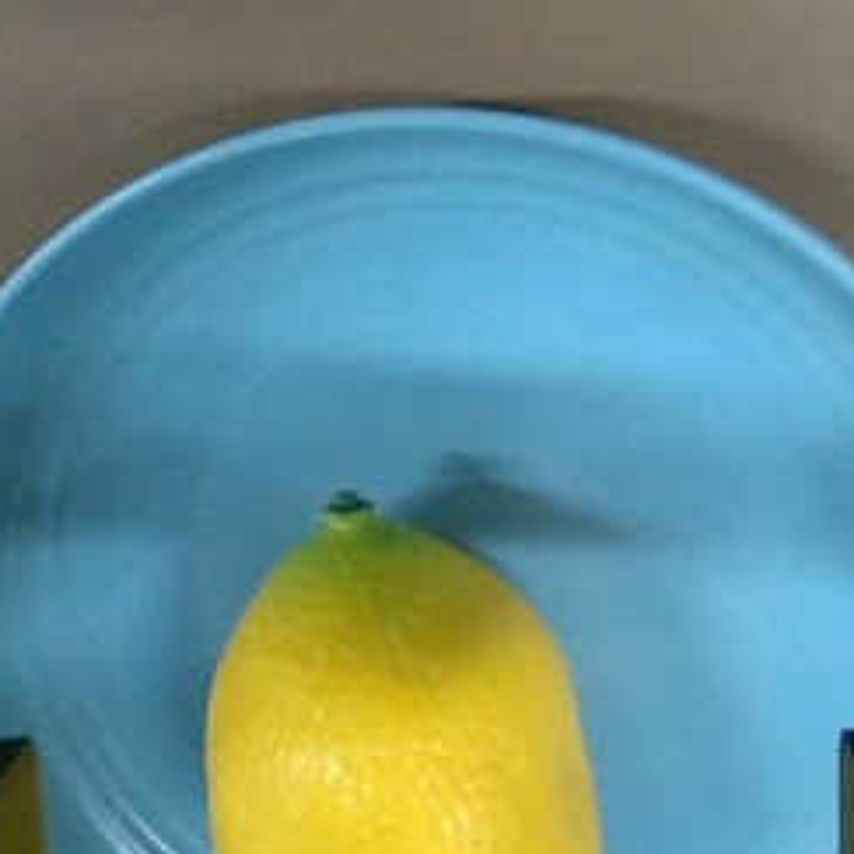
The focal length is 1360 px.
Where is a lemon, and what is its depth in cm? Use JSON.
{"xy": [397, 750], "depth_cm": 19.6}
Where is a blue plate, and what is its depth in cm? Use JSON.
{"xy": [512, 323], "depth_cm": 23.0}
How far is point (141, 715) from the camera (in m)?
0.257
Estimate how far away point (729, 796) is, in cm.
25.0
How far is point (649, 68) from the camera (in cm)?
22.5
